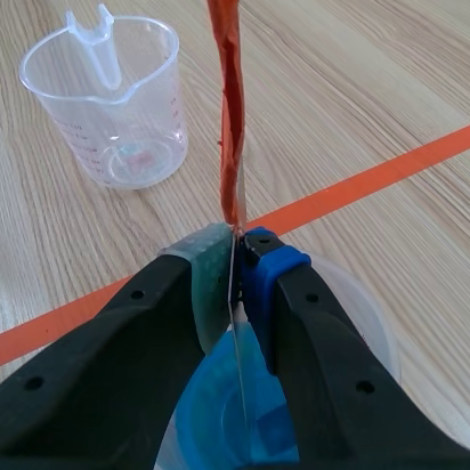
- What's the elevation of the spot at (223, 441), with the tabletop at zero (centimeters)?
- Its height is 1.5 cm.
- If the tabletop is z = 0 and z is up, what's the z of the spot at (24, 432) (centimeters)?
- It's 17.4 cm up.
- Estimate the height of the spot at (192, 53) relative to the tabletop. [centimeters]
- It's 0.0 cm up.
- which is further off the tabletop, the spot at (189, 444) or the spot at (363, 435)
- The spot at (363, 435) is higher.
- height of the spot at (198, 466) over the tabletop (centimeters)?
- It's 2.0 cm up.
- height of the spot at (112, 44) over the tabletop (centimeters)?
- Its height is 7.1 cm.
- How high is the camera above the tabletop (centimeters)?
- It's 23.2 cm up.
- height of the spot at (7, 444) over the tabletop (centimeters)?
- It's 17.5 cm up.
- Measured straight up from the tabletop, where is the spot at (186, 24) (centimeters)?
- Its height is 0.0 cm.
